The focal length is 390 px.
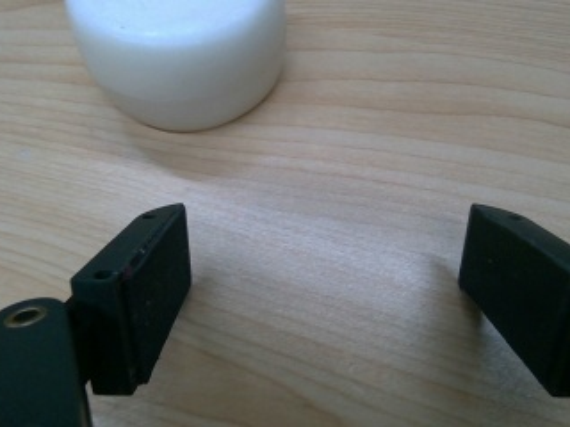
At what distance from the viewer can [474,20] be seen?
15.5 centimetres

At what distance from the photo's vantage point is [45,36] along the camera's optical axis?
0.159 m

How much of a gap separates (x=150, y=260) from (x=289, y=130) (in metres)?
0.074

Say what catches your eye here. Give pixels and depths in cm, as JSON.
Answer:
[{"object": "puck", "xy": [177, 56], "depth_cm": 10.3}]

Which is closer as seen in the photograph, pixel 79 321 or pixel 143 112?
pixel 79 321

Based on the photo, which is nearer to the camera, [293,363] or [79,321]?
[79,321]

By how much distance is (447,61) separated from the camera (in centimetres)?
14.4

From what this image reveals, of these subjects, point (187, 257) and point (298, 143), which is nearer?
point (187, 257)

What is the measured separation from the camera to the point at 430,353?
95mm

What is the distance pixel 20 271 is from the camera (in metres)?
0.109

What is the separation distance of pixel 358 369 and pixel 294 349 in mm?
16

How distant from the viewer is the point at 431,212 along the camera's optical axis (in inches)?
4.46

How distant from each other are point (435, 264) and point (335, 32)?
0.101 meters

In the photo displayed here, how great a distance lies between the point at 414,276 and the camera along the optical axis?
10.4cm

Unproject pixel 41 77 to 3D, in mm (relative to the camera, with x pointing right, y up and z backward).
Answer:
(-92, 52, -147)

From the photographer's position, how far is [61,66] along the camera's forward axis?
0.150 metres

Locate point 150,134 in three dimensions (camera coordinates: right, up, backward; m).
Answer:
(-0.045, 0.027, -0.132)

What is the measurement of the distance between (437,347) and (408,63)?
0.103m
